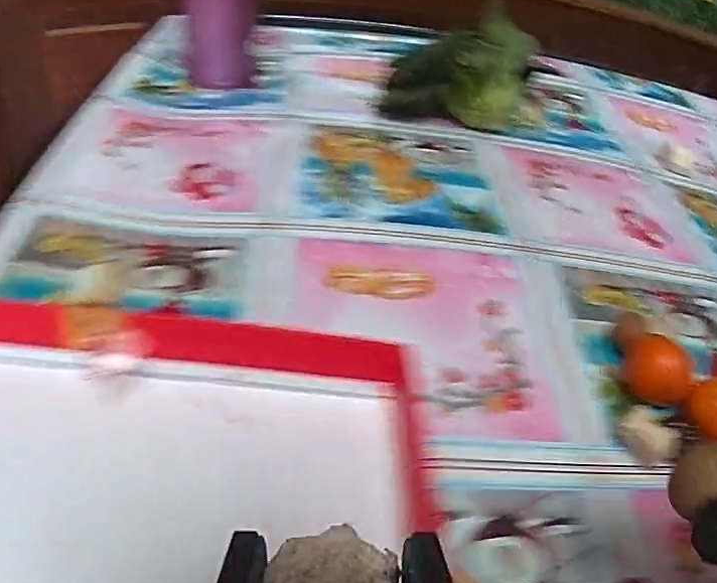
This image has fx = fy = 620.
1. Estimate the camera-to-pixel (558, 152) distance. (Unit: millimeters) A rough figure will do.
474 mm
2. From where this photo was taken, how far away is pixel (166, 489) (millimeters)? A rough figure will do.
199 mm
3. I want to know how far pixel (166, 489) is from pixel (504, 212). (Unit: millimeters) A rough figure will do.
270 mm
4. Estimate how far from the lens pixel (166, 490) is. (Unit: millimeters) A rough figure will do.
199 mm
